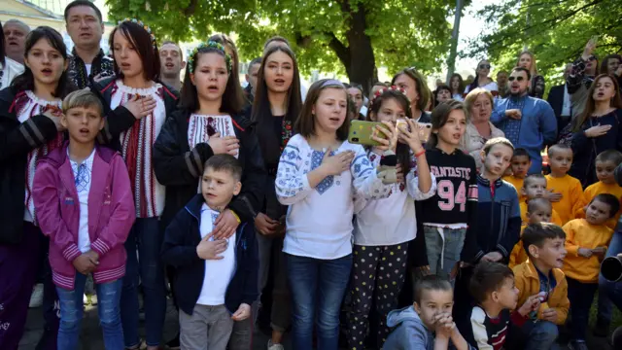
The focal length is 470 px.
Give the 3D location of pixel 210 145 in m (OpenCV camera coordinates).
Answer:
(-0.59, -0.17, 2.80)

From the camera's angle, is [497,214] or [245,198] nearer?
[245,198]

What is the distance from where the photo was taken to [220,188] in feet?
8.73

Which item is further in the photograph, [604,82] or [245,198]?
[604,82]

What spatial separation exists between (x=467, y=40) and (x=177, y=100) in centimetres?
629

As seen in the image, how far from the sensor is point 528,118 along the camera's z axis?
16.5 feet

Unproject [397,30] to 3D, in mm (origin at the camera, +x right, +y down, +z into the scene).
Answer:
(2500, -4196, 13805)

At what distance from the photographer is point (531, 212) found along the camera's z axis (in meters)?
4.07

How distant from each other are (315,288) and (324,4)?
408 inches

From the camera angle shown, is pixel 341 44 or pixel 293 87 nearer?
pixel 293 87

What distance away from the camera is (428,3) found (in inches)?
558

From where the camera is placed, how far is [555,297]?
3520mm

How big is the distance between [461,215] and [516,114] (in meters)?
2.23

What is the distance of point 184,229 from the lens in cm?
265

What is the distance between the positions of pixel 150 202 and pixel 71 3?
1849mm

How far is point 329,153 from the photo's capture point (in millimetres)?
2891

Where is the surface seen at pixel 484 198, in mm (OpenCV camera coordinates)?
(1319, 181, 3609)

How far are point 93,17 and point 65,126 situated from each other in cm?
125

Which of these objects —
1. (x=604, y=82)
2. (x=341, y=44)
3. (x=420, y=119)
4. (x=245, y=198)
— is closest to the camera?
(x=245, y=198)

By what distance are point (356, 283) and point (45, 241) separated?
2.04 m

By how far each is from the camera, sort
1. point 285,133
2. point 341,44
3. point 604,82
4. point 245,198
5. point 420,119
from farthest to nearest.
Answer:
point 341,44 > point 604,82 > point 420,119 > point 285,133 > point 245,198

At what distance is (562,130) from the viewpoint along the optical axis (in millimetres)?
5656

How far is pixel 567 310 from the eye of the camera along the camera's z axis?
140 inches
